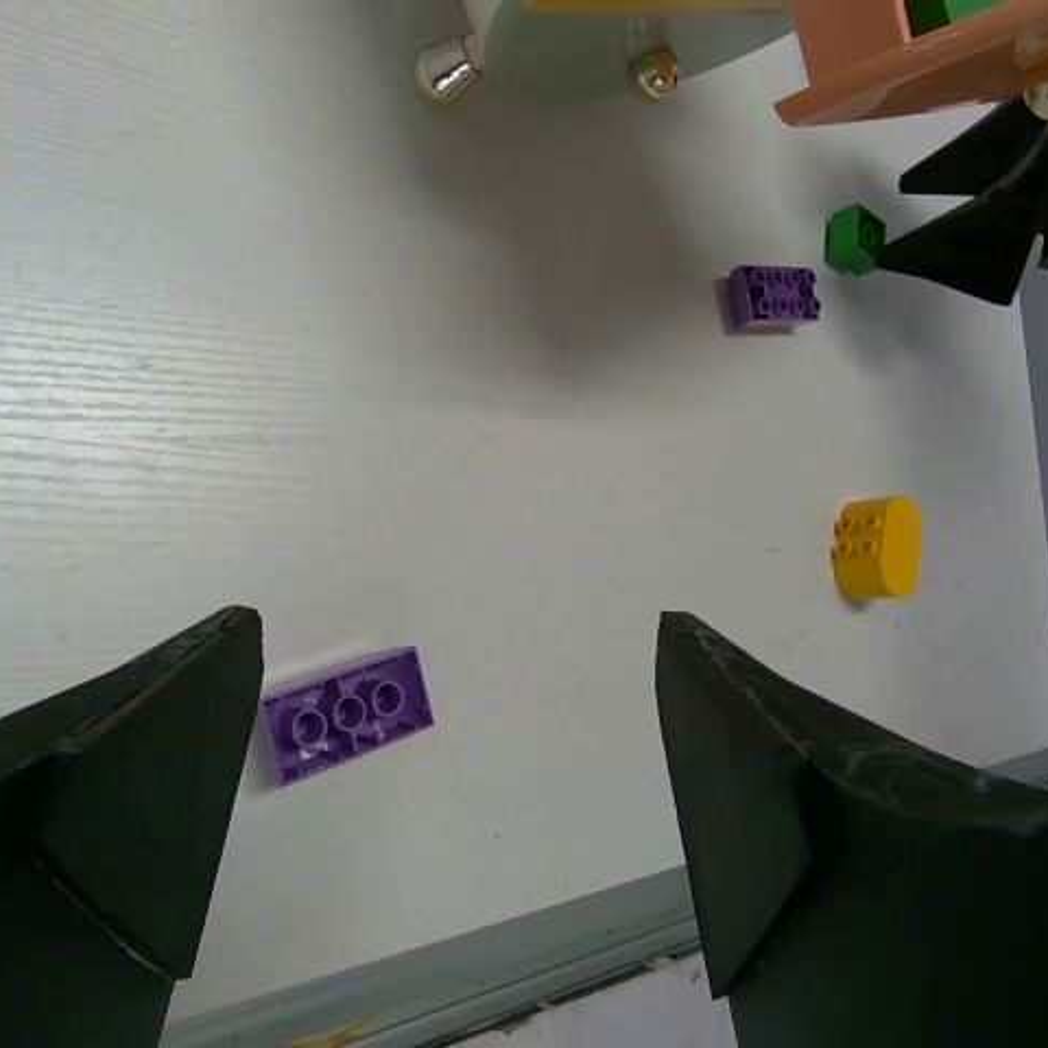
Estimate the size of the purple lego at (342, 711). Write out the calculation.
Actual span: about 5.9 cm
Edges: (274, 739), (422, 680)
Span in the image = sqrt((422 - 274)^2 + (739 - 680)^2) = 159 px
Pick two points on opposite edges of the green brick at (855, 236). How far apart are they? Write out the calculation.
Actual span: about 4.1 cm
Edges: (855, 206), (855, 274)
Span in the image = 274 - 206 = 68 px
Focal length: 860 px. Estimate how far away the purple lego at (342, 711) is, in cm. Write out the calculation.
Depth = focal length * actual span / span in the image = 860 * 5.9 / 159 = 31.9 cm
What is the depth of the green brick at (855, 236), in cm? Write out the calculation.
Depth = focal length * actual span / span in the image = 860 * 4.1 / 68 = 51.9 cm
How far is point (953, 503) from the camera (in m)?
0.604
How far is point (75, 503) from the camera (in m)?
0.284
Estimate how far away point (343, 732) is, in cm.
31.1
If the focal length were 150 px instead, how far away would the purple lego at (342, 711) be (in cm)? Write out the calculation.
Depth = focal length * actual span / span in the image = 150 * 5.9 / 159 = 5.6 cm
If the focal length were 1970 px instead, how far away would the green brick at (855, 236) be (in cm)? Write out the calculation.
Depth = focal length * actual span / span in the image = 1970 * 4.1 / 68 = 118.8 cm
